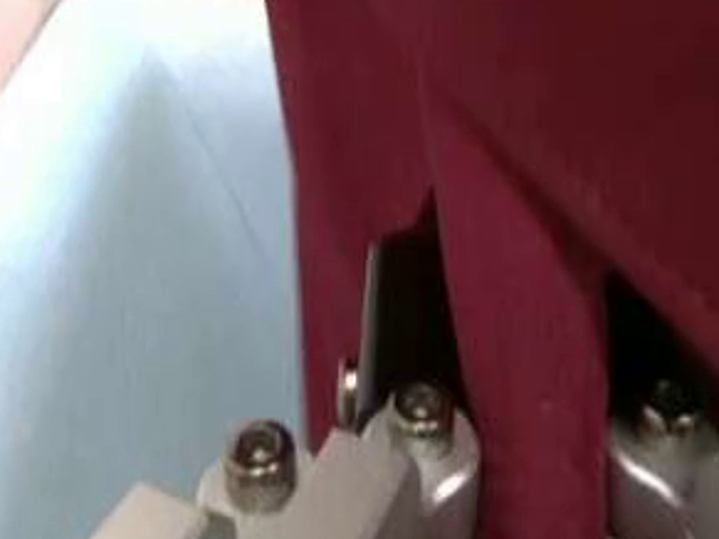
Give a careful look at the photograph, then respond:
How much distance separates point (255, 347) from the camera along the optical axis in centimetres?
66.5

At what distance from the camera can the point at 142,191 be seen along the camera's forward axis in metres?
0.55

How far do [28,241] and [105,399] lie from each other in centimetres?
8.3

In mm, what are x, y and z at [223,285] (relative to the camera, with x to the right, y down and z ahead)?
(-101, 8, 612)

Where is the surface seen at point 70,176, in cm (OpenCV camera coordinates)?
(-17.8, -4.4, 50.8)

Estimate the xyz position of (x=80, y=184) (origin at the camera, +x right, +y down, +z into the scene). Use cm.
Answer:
(-17.3, -4.0, 50.9)

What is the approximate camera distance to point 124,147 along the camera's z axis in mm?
540

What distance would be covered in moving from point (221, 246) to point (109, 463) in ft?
0.55

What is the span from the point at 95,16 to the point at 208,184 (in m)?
0.12

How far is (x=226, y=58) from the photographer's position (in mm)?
569

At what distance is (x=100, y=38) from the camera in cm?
56.7

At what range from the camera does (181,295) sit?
57.4 cm

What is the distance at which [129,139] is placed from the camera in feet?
1.78

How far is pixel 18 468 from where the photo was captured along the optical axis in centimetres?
43.5

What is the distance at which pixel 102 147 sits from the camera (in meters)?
0.53
